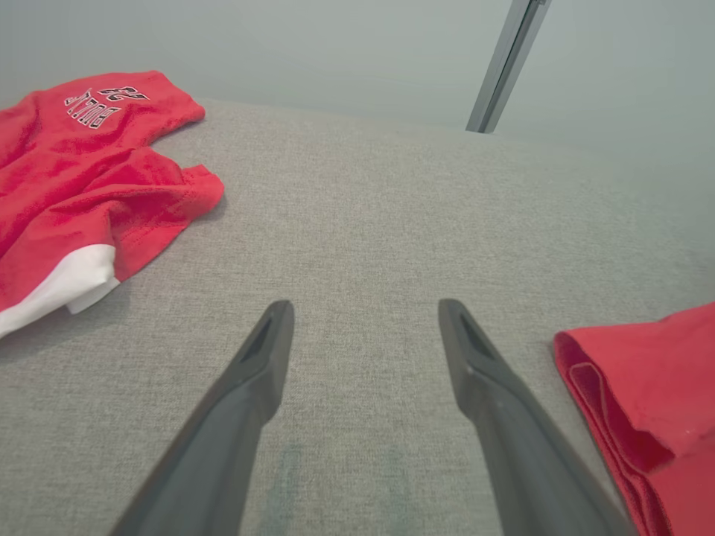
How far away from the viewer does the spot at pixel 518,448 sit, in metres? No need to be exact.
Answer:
About 0.06 metres from the camera.
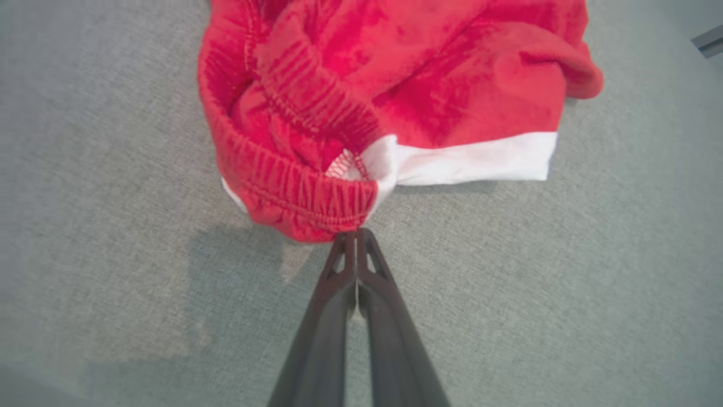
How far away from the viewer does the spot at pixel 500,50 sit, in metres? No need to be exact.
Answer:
About 0.11 metres from the camera.
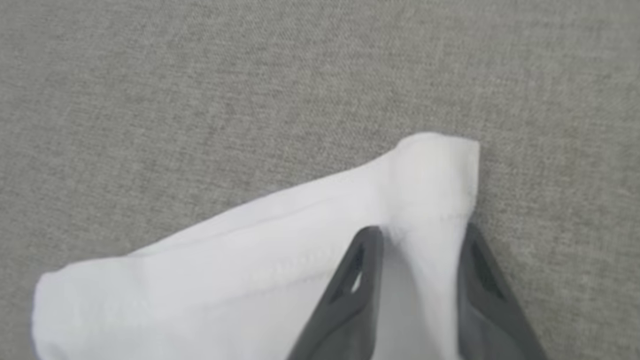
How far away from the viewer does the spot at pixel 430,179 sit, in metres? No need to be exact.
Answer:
About 0.09 metres from the camera.
